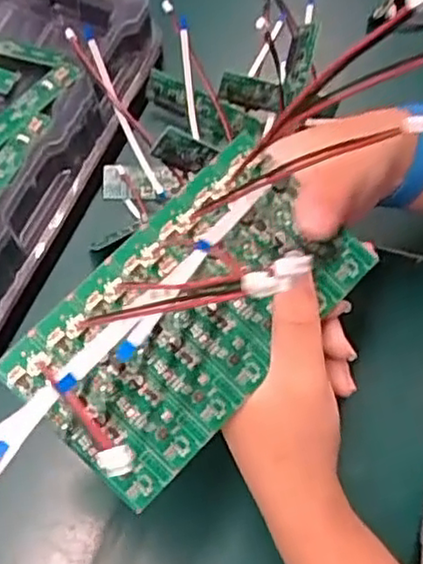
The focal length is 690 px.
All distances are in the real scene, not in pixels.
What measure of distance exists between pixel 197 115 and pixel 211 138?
1.8 cm

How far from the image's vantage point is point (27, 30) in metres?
0.518

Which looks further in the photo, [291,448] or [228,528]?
[228,528]

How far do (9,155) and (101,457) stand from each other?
0.813 ft

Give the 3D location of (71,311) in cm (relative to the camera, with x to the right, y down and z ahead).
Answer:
(-5.8, 1.2, 28.3)

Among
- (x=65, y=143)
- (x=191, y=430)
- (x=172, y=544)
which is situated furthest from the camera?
(x=65, y=143)

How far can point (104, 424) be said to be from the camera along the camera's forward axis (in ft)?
0.896

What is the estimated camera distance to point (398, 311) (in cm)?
45.4

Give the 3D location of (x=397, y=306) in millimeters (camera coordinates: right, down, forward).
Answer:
(120, 18, 454)

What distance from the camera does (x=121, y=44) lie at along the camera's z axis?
49.0 centimetres

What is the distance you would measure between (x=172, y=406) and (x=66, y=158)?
221mm

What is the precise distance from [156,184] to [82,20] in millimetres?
125

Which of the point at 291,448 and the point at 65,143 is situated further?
the point at 65,143

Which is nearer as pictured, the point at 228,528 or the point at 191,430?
the point at 191,430

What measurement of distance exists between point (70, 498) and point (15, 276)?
0.451 feet

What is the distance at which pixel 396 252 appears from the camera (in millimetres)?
447

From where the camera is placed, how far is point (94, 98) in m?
0.461

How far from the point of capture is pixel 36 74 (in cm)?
48.2

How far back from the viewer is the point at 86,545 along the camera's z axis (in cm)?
36.8

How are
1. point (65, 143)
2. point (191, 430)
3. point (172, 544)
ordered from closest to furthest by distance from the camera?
1. point (191, 430)
2. point (172, 544)
3. point (65, 143)

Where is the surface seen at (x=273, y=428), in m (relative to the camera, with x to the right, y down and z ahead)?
(0.027, 0.063, 0.289)

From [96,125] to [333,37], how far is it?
21.2 centimetres

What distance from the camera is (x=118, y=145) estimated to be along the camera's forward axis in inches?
19.21
